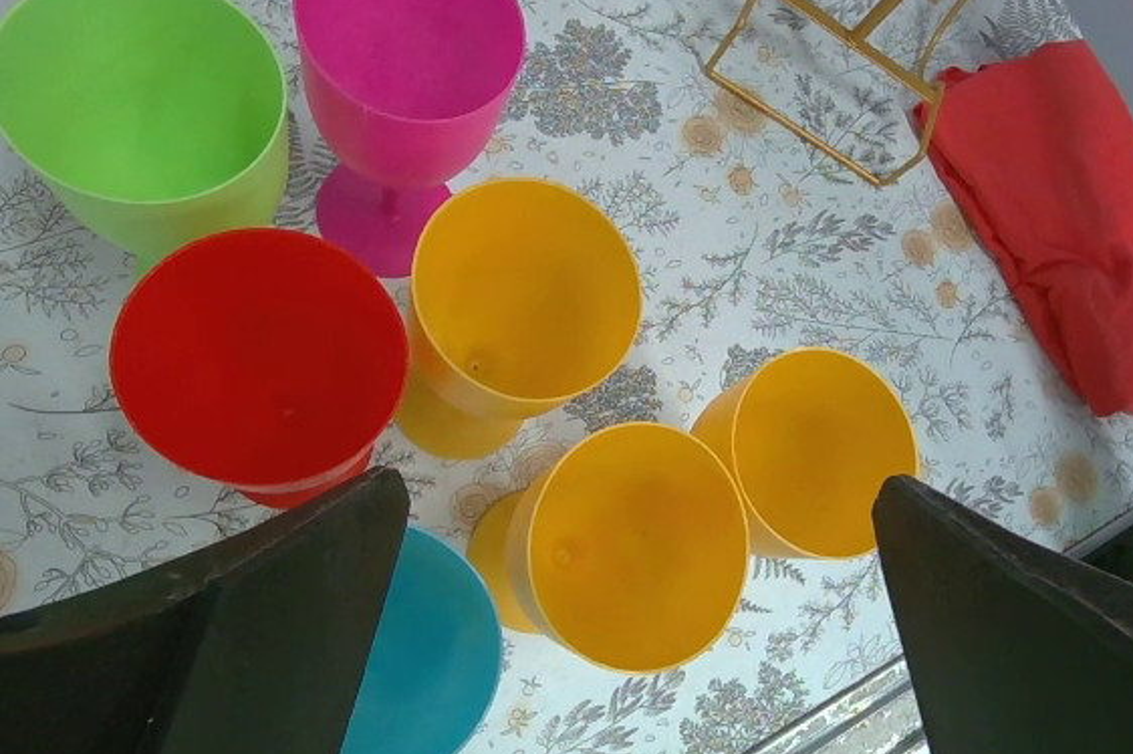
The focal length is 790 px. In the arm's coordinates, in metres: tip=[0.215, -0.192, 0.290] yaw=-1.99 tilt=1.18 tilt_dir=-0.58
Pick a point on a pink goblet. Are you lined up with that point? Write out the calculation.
Pink goblet: at (410, 25)
Going straight down, the gripper lands at: (443, 565)
Offset right in the image ≈ -0.045 m
Offset up in the image ≈ 0.217 m
Image right, in the arm's axes = (cos(yaw), sin(yaw)) = (cos(-1.99), sin(-1.99)) = (-0.407, -0.913)
Image up, in the arm's axes = (-sin(yaw), cos(yaw)) = (0.913, -0.407)
Move = offset right × image right + offset up × image up = -0.045 × (-0.407, -0.913) + 0.217 × (0.913, -0.407) = (0.216, -0.047) m
Goal = tip + move = (0.215, -0.192) + (0.216, -0.047) = (0.431, -0.239) m
Length of the move = √(0.216² + (-0.047)²) = 0.221 m
Lined up (within 0.02 m)? 0.221 ≥ 0.02, so no
